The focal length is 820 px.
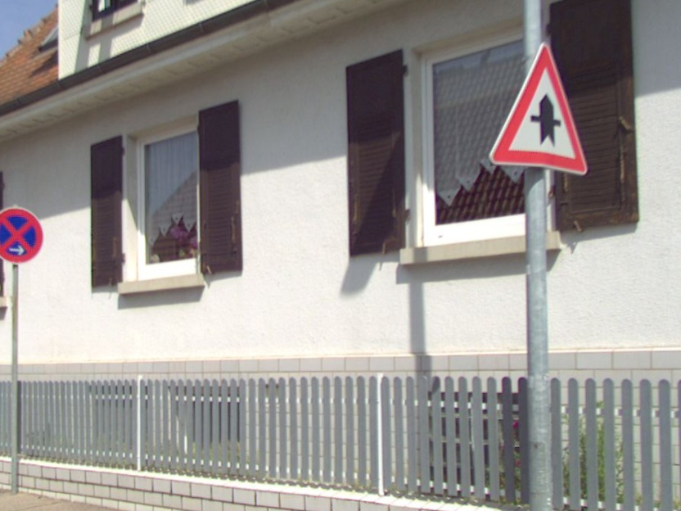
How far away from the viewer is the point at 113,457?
8.31 meters

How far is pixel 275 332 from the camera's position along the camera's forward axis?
7.83 meters

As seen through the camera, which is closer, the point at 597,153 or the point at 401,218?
the point at 597,153

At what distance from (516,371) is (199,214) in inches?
145

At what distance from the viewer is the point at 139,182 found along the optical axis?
930cm

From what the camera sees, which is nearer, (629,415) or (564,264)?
(629,415)

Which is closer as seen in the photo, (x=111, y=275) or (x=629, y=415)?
(x=629, y=415)

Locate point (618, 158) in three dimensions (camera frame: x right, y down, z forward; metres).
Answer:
(1.85, -0.62, 6.09)

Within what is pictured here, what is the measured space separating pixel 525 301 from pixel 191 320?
3504mm

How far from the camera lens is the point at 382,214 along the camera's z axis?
7.29m

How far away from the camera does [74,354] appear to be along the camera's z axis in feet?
30.9

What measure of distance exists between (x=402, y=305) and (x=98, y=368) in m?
3.92

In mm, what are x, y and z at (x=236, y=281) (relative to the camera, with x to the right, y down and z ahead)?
(-1030, 244, 8133)

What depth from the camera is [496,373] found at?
6.54 meters

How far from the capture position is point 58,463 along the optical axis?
8189 mm

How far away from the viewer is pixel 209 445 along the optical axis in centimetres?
691

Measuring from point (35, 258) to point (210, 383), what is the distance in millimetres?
2337

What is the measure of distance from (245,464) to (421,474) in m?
1.41

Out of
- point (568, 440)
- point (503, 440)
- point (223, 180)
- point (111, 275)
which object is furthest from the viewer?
point (111, 275)

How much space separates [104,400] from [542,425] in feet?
14.3

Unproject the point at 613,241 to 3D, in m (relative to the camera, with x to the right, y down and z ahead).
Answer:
(1.90, -0.08, 6.27)

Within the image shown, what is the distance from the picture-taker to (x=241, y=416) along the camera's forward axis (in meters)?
7.40

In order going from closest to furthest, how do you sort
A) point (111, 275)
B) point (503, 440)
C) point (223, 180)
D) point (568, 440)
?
point (503, 440) → point (568, 440) → point (223, 180) → point (111, 275)
